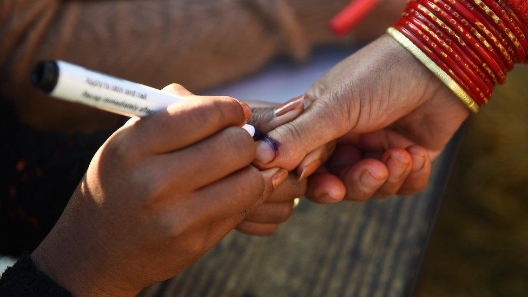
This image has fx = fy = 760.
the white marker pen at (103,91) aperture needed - 0.7 inches.
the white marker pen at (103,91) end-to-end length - 4.4 inches.
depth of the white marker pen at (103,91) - 14.3 inches.
